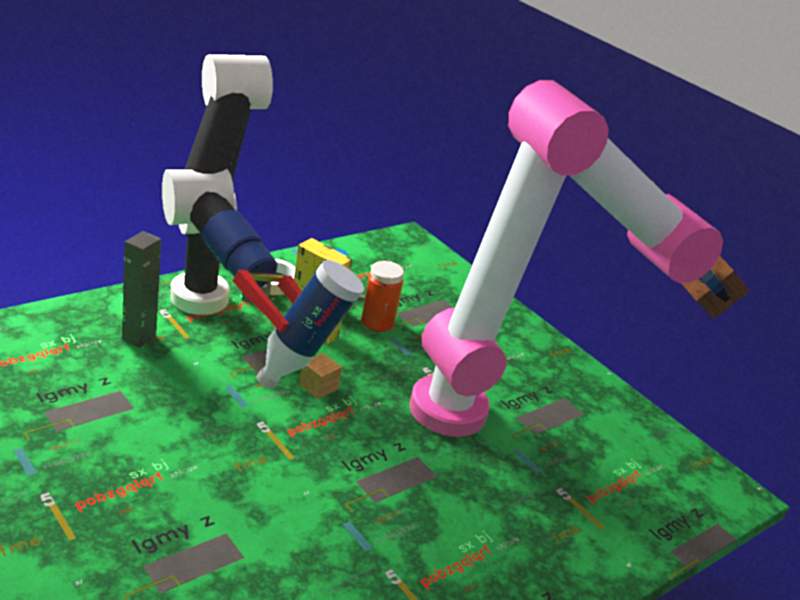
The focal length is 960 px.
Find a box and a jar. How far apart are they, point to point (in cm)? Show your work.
Box: at (141, 288), depth ≈ 159.3 cm
Jar: at (382, 296), depth ≈ 177.9 cm
Offset in the image plane ≈ 39.6 cm
Depth offset = 177.9 − 159.3 = 18.6 cm
Total distance = √(offset in the image plane² + depth offset²) = √(39.6² + 18.6²) = 43.8 cm
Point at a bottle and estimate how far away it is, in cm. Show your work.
Position in the image: (310, 321)
Opposite edges: (263, 385), (348, 269)
Size in pixels = √((348 − 263)² + (385 − 269)²) = 144 px
Actual size ≈ 20.1 cm
Distance = focal length × actual size / size in pixels = 960 × 20.1 / 144 = 134.0 cm
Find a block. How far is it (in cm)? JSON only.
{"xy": [714, 301], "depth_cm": 176.4}
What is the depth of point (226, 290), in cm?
179.2
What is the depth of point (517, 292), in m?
3.500
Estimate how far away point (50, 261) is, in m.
3.132
